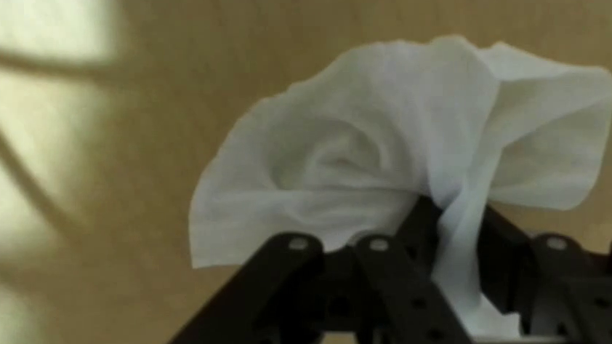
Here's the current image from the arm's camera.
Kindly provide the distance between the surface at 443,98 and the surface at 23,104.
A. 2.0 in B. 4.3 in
B
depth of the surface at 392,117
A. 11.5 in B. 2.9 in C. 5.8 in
C
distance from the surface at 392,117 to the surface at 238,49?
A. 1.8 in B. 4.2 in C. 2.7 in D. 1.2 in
A
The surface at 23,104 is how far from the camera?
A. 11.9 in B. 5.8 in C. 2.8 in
B
